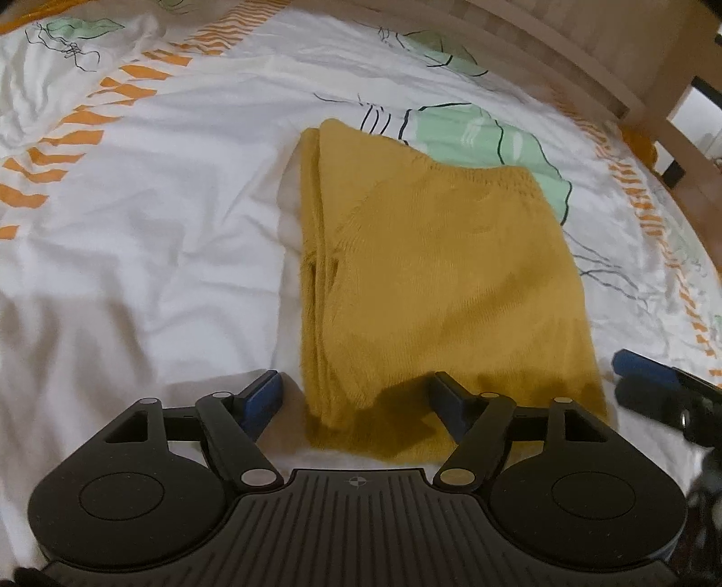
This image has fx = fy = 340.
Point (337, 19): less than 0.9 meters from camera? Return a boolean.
true
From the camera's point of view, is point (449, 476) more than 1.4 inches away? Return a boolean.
true
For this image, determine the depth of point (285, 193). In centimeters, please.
The distance from the camera to point (285, 193) is 20.3 centimeters.
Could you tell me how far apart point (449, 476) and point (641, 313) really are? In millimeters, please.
Point (449, 476) and point (641, 313) are 351 millimeters apart.
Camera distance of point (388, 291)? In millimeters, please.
The distance from the camera to point (388, 291) is 167 millimeters.
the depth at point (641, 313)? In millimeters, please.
Relative to the camera, point (641, 313) sits at a depth of 264 millimeters.
